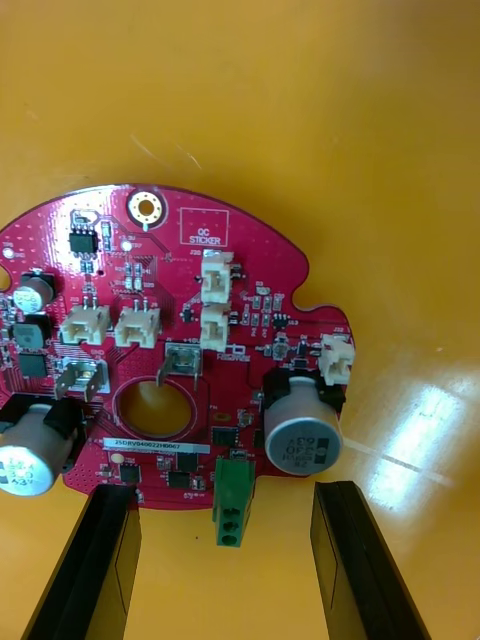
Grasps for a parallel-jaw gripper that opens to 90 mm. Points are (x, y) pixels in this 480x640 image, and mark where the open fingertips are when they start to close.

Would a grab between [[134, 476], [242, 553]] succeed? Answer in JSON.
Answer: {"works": false, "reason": "slips"}

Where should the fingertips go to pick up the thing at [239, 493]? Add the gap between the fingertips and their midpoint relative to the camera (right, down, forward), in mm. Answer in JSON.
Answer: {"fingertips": [[170, 485], [294, 494]], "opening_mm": 33, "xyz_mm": [1, 48, 105]}

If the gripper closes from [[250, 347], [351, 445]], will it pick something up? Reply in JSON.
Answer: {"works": true}

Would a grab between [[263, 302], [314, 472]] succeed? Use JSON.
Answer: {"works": true}

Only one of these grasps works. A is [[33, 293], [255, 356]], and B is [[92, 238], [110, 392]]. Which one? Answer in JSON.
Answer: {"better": "B", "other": "blocked"}

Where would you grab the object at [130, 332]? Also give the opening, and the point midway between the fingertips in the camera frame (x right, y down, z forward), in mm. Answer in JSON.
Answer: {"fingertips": [[107, 260], [122, 376]], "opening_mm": 28, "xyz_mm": [-25, 3, 86]}

